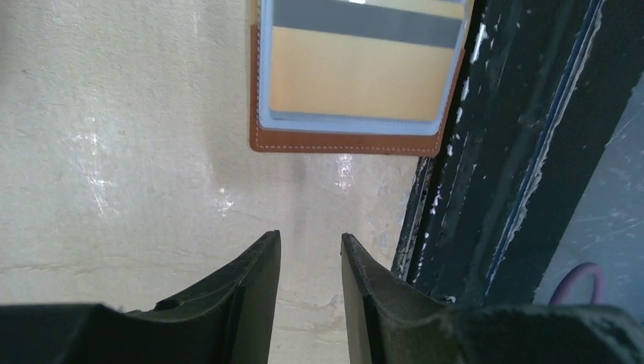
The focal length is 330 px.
### What's the range from the camera to the surface at x=591, y=105 in cm? Tell me briefly.
Somewhere near 19.0 cm.

### Can you tell how far the surface at x=125, y=200 is from the camera in cm? Tell me briefly.
Depth: 16.1 cm.

### Depth comparison between the surface at x=377, y=271 and the surface at x=155, y=112: which is farther? Tell me briefly.
The surface at x=155, y=112.

### dist the surface at x=527, y=83 to the surface at x=377, y=271 in cm? Tell me briefly.
I get 15.1 cm.

